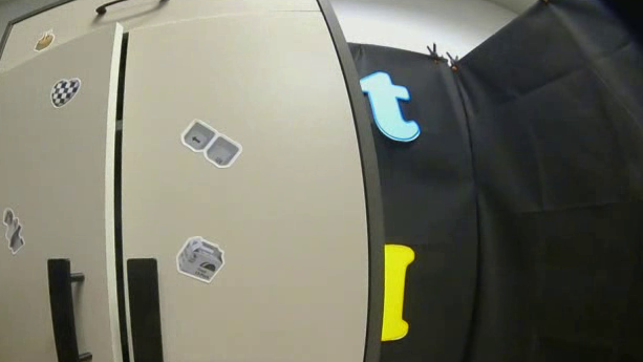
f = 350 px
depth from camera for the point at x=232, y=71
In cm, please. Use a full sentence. In camera coordinates, the point at x=232, y=71 has a depth of 34.6 cm.
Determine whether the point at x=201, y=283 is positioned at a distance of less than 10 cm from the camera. Nope
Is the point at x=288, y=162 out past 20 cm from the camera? Yep
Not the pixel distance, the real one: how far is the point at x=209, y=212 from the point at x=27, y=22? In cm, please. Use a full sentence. The segment joining the point at x=209, y=212 and the point at x=27, y=22 has a length of 55.7 cm.
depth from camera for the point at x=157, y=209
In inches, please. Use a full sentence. The point at x=157, y=209 has a depth from the camera of 11.6 in.
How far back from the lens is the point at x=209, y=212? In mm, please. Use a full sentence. Relative to the camera, the point at x=209, y=212 sits at a depth of 303 mm.
